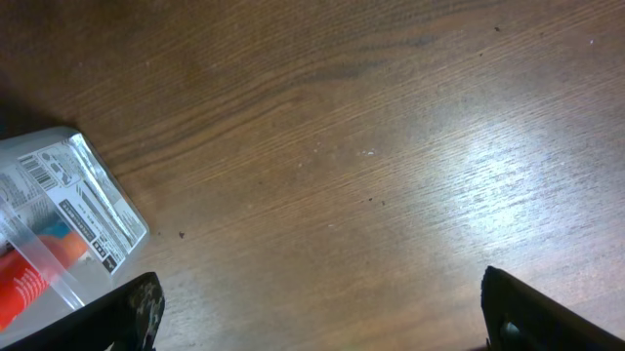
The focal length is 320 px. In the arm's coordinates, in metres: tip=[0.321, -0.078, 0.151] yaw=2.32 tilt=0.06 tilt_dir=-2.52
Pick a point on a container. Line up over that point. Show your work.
Container: pixel (84, 199)
Going straight down, the gripper lands at: (309, 143)
Offset right in the picture ≈ -0.150 m
Offset up in the picture ≈ -0.025 m
Picture right, in the arm's axes = (cos(yaw), sin(yaw)) = (cos(2.32), sin(2.32)) = (-0.681, 0.732)
Picture up, in the arm's axes = (-sin(yaw), cos(yaw)) = (-0.732, -0.681)
Move = offset right × picture right + offset up × picture up = -0.150 × (-0.681, 0.732) + (-0.025) × (-0.732, -0.681) = (0.120, -0.093) m
Goal = tip + move = (0.321, -0.078) + (0.120, -0.093) = (0.441, -0.171) m
Length of the move = √(0.120² + (-0.093)²) = 0.152 m
Lined up before moving (within 0.02 m)? 0.152 ≥ 0.02, so no
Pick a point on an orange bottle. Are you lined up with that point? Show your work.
Orange bottle: pixel (20, 283)
Going straight down, the gripper lands at: (309, 143)
Offset right in the picture ≈ -0.152 m
Offset up in the picture ≈ -0.046 m
Picture right, in the arm's axes = (cos(yaw), sin(yaw)) = (cos(2.32), sin(2.32)) = (-0.681, 0.732)
Picture up, in the arm's axes = (-sin(yaw), cos(yaw)) = (-0.732, -0.681)
Move = offset right × picture right + offset up × picture up = -0.152 × (-0.681, 0.732) + (-0.046) × (-0.732, -0.681) = (0.137, -0.080) m
Goal = tip + move = (0.321, -0.078) + (0.137, -0.080) = (0.458, -0.158) m
Length of the move = √(0.137² + (-0.080)²) = 0.159 m
Lined up (within 0.02 m)? 0.159 ≥ 0.02, so no
